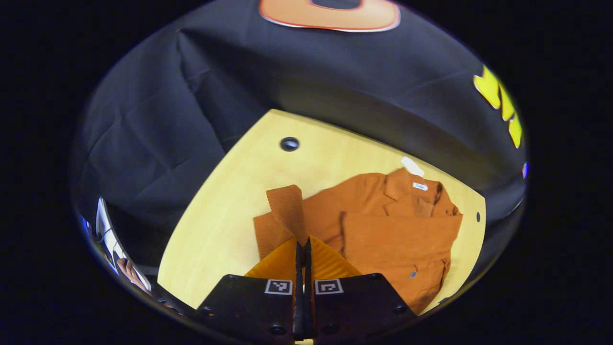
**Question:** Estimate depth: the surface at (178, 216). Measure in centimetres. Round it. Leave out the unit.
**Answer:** 64

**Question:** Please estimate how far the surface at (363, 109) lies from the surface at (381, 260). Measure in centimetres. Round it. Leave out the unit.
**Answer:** 38

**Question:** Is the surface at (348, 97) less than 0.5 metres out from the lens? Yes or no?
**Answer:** yes

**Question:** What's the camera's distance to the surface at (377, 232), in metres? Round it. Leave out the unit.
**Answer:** 0.26

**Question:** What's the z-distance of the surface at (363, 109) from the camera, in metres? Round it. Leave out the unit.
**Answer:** 0.32

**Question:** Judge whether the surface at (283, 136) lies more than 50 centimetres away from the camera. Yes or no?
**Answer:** no

